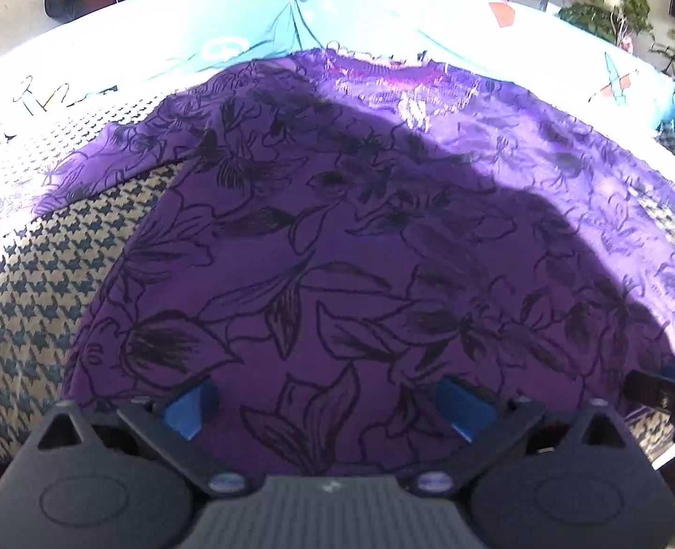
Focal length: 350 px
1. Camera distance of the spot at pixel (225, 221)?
21.7 cm.
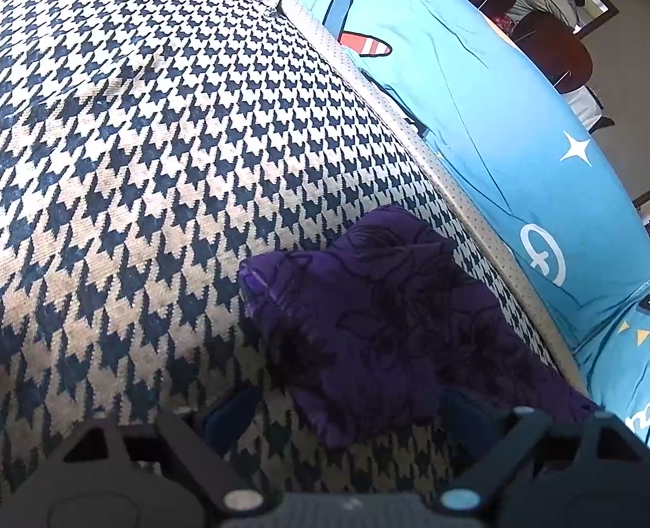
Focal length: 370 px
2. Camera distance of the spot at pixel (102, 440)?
7.5 cm.
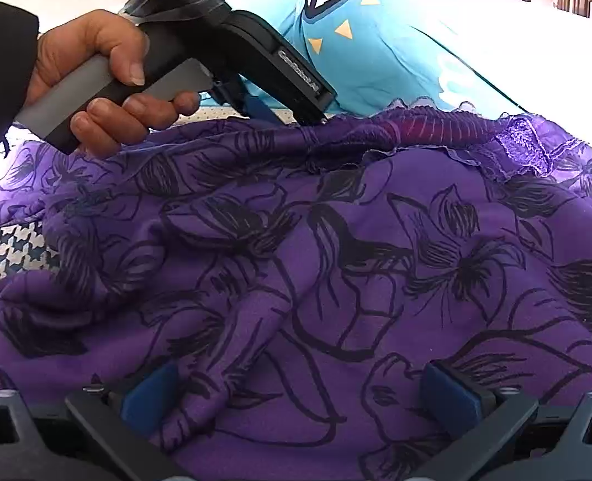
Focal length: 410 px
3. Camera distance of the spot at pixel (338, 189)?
21.7 cm.
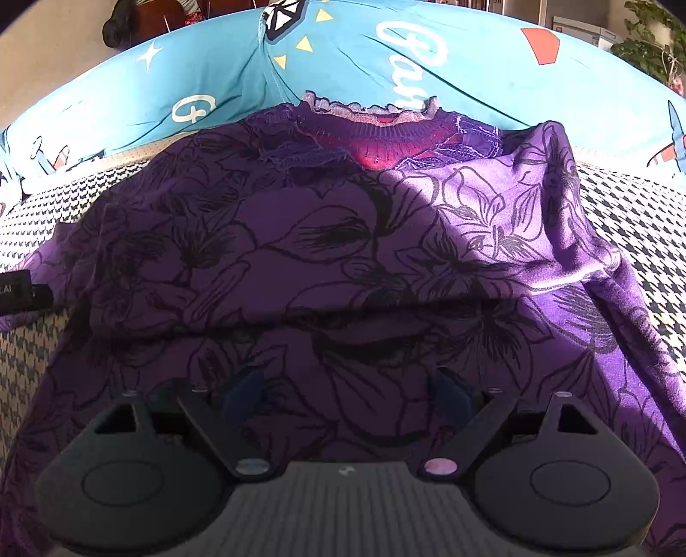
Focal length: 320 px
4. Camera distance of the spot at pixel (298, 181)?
24.9 cm.
